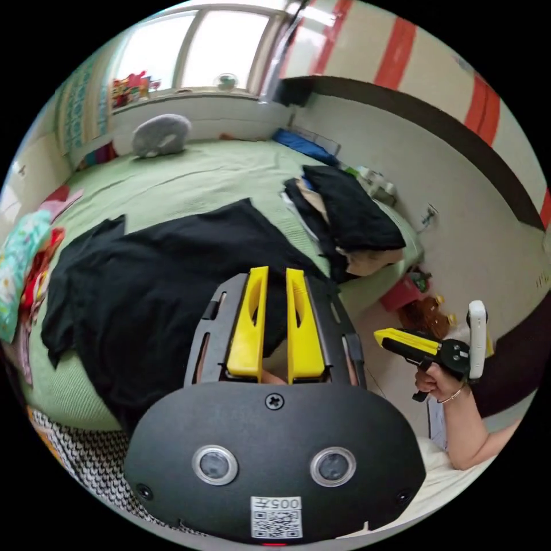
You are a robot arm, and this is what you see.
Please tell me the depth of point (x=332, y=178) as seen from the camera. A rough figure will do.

about 14 inches

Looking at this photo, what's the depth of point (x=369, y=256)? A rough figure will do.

about 14 inches

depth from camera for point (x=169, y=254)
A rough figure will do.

about 11 inches

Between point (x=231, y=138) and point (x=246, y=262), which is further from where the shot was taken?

point (x=231, y=138)

